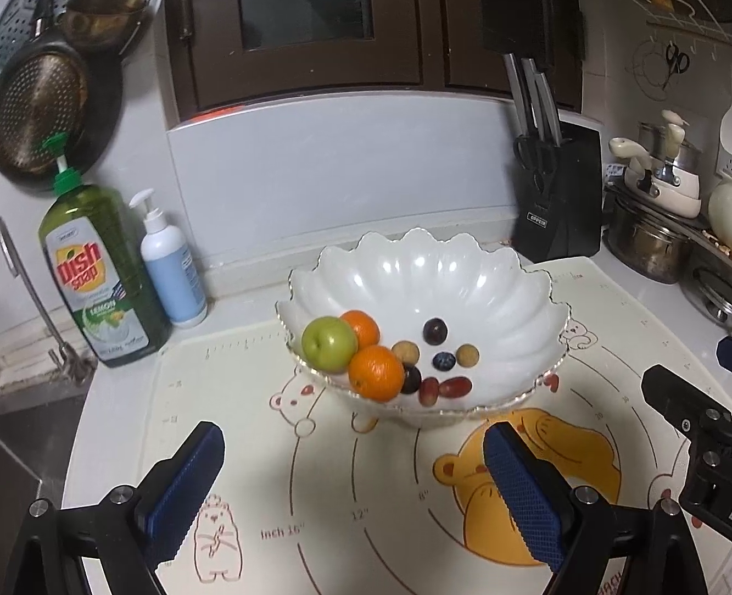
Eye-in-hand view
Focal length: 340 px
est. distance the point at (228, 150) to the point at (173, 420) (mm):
322
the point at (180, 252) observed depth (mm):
356
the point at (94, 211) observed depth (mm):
258
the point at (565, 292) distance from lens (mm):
434
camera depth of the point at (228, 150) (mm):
373
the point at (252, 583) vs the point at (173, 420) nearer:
point at (252, 583)
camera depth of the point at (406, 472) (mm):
237
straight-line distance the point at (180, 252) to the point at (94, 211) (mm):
122
